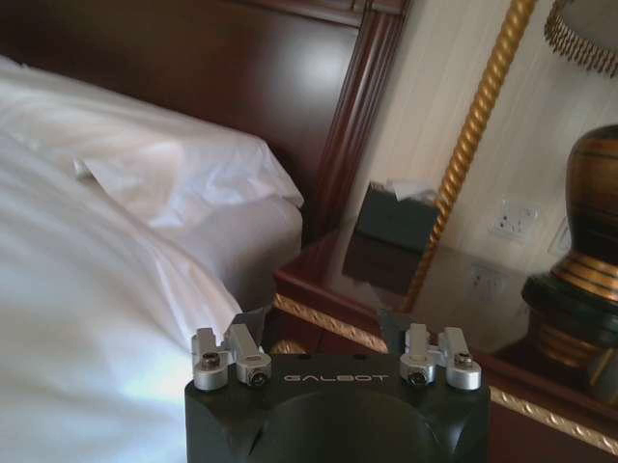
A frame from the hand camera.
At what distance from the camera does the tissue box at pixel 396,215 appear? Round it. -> 79 cm
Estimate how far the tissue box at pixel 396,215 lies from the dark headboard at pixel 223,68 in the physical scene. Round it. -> 58 cm
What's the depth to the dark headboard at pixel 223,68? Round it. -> 96 cm
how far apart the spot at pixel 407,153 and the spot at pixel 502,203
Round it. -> 26 cm
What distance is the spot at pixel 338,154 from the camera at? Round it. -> 93 cm
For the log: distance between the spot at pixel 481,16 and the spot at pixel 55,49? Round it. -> 115 cm
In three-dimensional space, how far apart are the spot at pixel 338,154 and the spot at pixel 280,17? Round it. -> 35 cm
